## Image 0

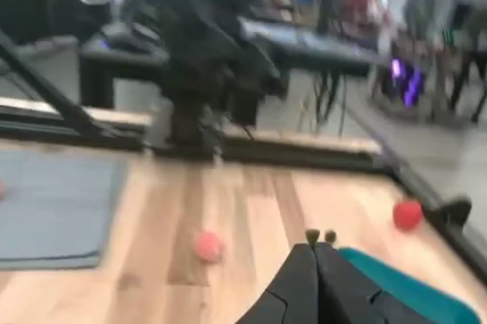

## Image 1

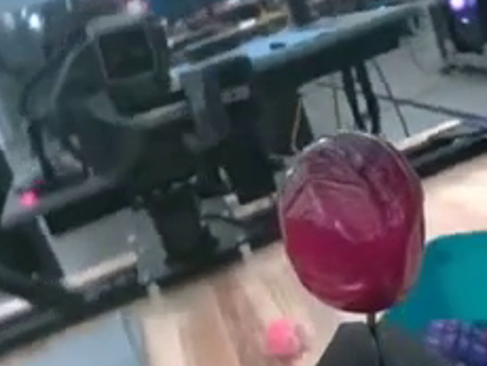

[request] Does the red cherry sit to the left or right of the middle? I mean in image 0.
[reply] right
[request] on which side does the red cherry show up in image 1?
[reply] right
